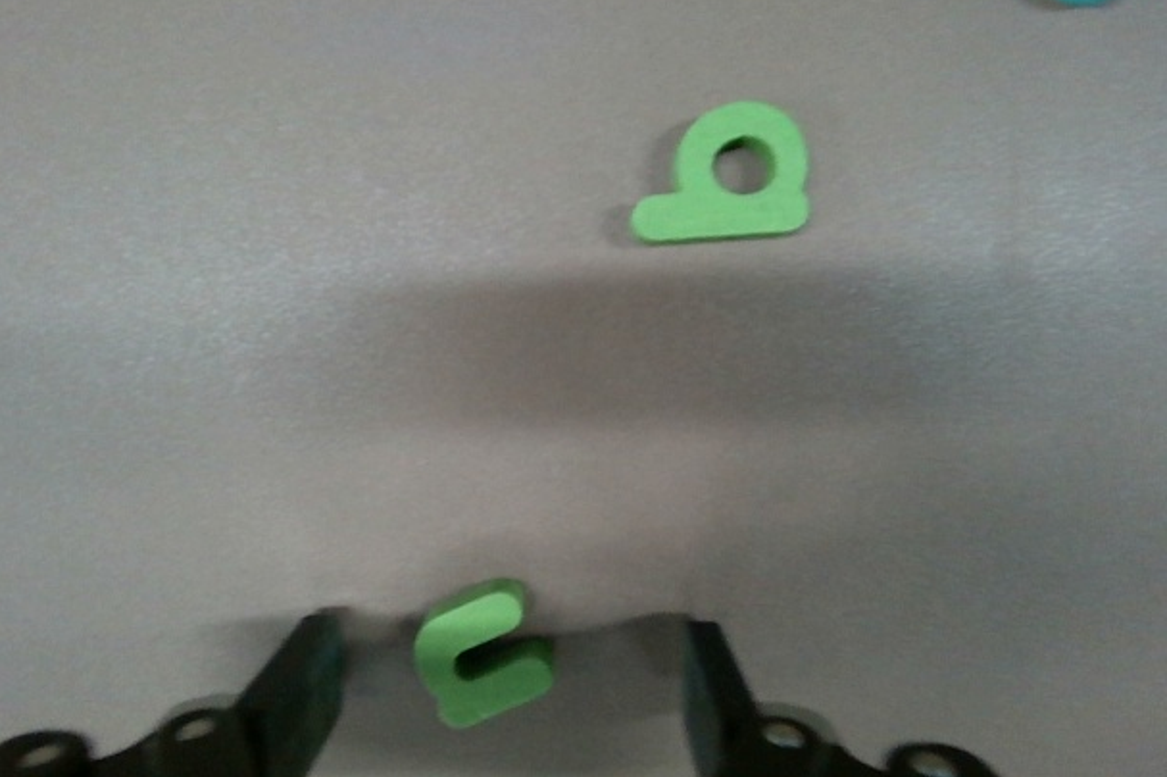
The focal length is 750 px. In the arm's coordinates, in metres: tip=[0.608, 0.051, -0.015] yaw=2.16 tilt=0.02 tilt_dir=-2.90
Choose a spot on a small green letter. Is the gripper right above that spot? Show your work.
Small green letter: at (483, 654)
Where the gripper would land: (511, 668)
Offset right in the picture: about -0.004 m
Offset up in the picture: about 0.008 m
Picture right, in the arm's axes = (cos(yaw), sin(yaw)) = (cos(2.16), sin(2.16)) = (-0.556, 0.831)
Picture up, in the arm's axes = (-sin(yaw), cos(yaw)) = (-0.831, -0.556)
Move = offset right * picture right + offset up * picture up = -0.004 * (-0.556, 0.831) + 0.008 * (-0.831, -0.556) = (-0.004, -0.008) m
Target = tip + move = (0.608, 0.051) + (-0.004, -0.008) = (0.604, 0.043) m
Distance to move = sqrt((-0.004)^2 + (-0.008)^2) = 0.009 m
Lined up (within 0.02 m)? 0.009 < 0.02, so yes
